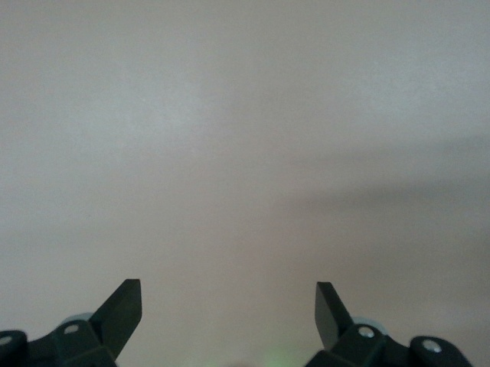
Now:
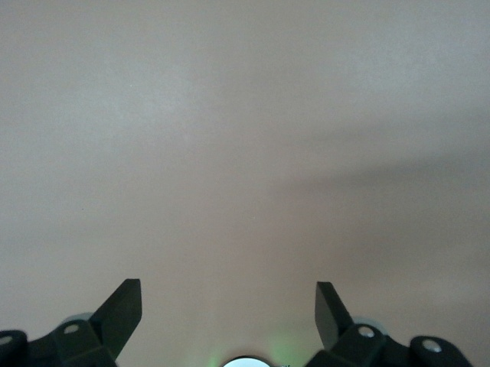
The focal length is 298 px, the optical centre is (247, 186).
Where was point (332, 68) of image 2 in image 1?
[337, 91]
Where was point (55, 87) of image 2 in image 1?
[72, 98]
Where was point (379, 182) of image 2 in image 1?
[379, 203]
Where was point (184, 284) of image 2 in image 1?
[183, 295]
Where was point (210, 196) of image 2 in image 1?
[214, 208]
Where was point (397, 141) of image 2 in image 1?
[398, 164]
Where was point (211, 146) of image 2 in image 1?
[217, 160]
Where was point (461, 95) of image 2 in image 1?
[461, 122]
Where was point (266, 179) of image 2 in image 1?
[269, 195]
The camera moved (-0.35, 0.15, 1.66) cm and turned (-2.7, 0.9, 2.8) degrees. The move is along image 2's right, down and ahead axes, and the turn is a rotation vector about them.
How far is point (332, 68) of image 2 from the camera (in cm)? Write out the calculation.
Match in image 1: (337, 91)
Lens distortion: small
With the camera's turn undone = (337, 91) rotated by (2.7, -0.9, -2.8) degrees = (328, 72)
Shift in x = 328 - 332 = -4 px, too small to triangulate
Estimated depth ≈ 53.7 cm
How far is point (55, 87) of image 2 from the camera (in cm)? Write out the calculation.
Match in image 1: (72, 98)
Lens distortion: small
With the camera's turn undone = (72, 98) rotated by (2.7, -0.9, -2.8) degrees = (58, 91)
Shift in y = 91 - 87 = 4 px, too small to triangulate
Estimated depth ≈ 54.7 cm
